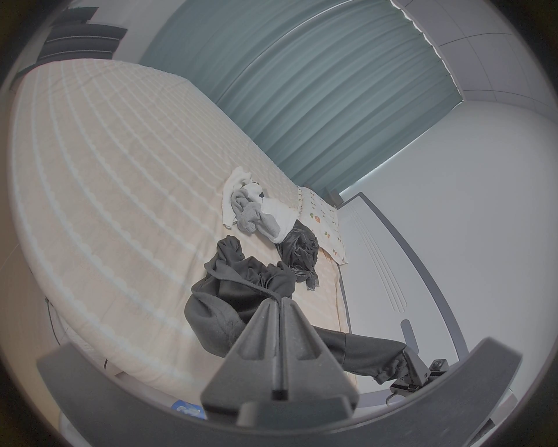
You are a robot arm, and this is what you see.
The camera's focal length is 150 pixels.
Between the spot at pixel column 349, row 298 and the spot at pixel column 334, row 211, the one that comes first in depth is the spot at pixel column 349, row 298.
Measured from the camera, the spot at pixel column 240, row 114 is 137.1 centimeters away.
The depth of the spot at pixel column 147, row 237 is 24.6 centimeters.
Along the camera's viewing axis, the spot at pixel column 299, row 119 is 134.9 centimeters out.
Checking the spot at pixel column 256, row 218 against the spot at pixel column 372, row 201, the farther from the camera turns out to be the spot at pixel column 372, row 201.
